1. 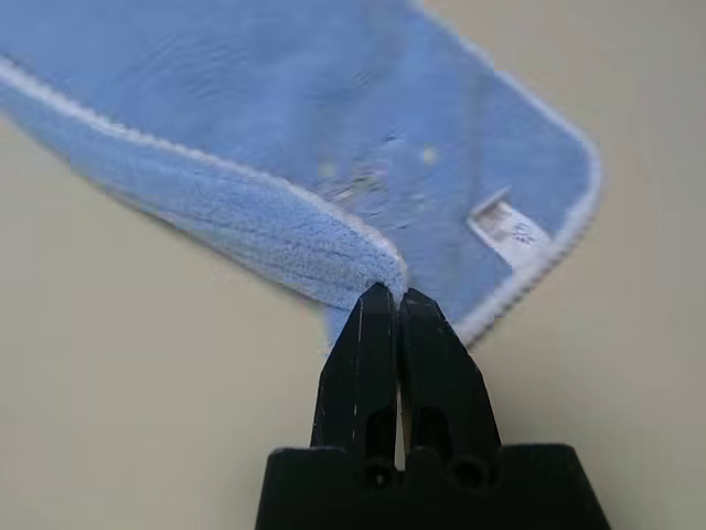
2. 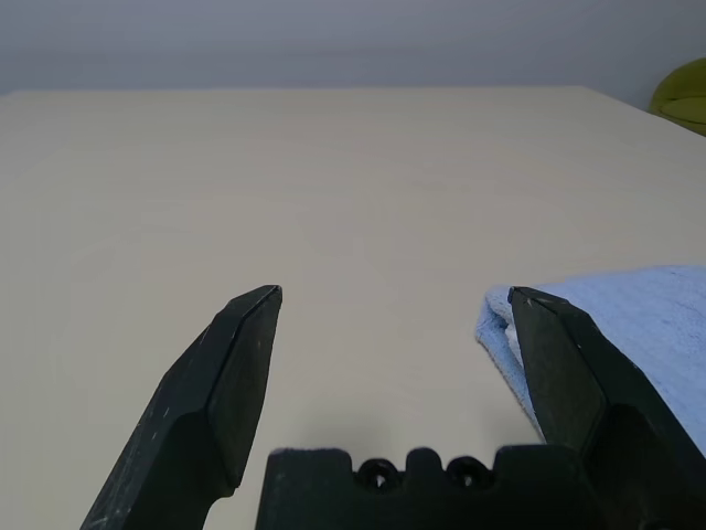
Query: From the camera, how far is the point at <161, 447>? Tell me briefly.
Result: That's 67 millimeters.
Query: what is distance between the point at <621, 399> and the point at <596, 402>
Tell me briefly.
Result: 4 millimeters or so.
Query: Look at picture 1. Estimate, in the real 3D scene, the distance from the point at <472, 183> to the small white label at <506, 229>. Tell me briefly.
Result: Around 24 millimeters, point to point.
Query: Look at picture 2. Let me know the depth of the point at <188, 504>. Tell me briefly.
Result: 75 millimeters, roughly.
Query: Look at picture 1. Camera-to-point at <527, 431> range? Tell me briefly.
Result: Estimated at 152 millimeters.
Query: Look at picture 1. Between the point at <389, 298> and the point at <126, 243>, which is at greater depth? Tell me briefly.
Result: Probably the point at <126, 243>.
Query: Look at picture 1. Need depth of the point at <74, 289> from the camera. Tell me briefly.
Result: 154 millimeters, roughly.
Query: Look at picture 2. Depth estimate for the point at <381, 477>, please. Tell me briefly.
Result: Roughly 67 millimeters.
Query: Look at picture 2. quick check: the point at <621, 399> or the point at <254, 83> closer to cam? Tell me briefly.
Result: the point at <621, 399>
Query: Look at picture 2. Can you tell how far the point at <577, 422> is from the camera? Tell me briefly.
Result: The depth is 85 millimeters.
